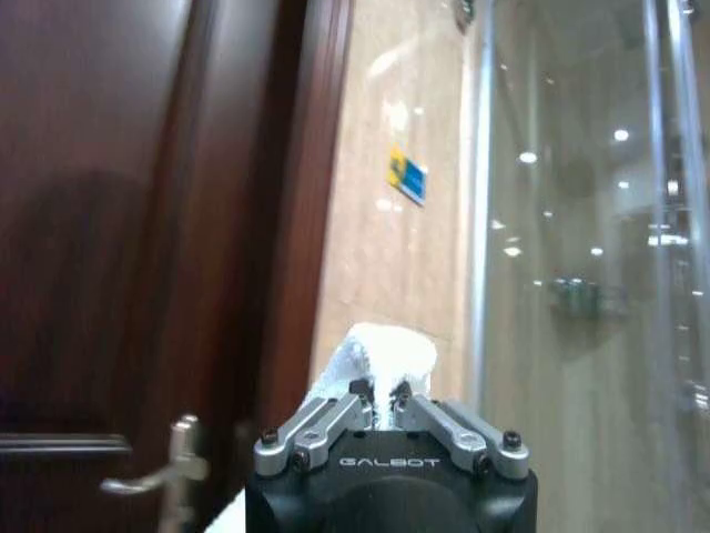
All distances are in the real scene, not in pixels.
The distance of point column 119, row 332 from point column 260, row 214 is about 0.24 m.
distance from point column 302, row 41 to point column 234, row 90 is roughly 0.15 m
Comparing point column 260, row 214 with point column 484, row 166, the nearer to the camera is point column 260, row 214.
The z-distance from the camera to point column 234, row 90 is 0.60 m.
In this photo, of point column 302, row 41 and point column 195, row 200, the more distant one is point column 302, row 41.
